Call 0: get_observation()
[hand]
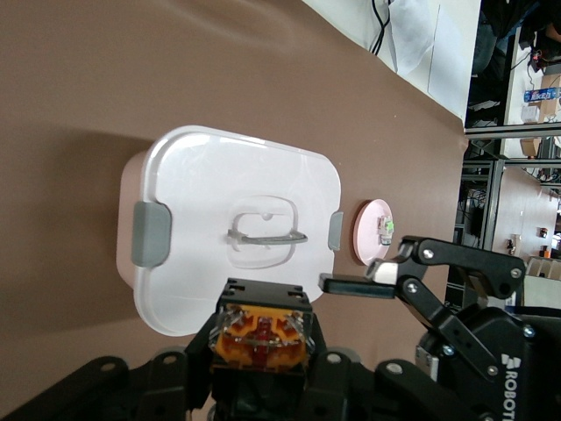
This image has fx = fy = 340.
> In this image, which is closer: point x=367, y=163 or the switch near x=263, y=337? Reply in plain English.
That would be the switch near x=263, y=337.
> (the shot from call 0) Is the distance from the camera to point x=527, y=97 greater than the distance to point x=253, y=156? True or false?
True
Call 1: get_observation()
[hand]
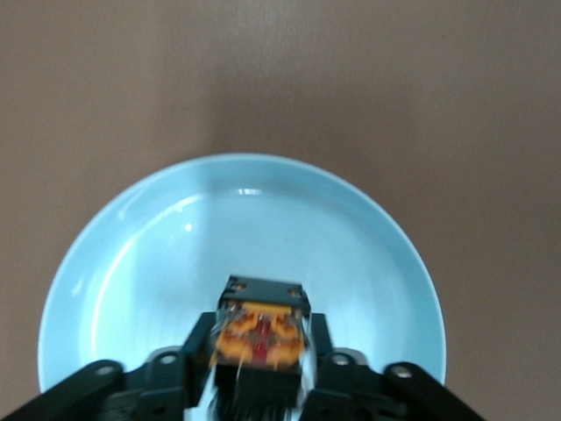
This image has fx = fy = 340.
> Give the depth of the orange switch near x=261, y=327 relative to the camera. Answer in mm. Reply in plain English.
Its depth is about 132 mm.
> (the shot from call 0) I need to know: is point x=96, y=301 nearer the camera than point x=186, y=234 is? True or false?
False
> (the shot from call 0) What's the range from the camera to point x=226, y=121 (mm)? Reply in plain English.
It's roughly 572 mm from the lens.
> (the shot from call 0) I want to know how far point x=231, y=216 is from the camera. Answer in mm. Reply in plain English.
Looks like 415 mm.
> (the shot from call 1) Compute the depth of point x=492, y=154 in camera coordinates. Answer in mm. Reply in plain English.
Point x=492, y=154 sits about 179 mm away.
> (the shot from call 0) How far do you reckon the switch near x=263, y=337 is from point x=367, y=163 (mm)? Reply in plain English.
Around 817 mm.
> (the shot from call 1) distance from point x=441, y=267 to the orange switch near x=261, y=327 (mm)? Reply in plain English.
It comes to 106 mm.
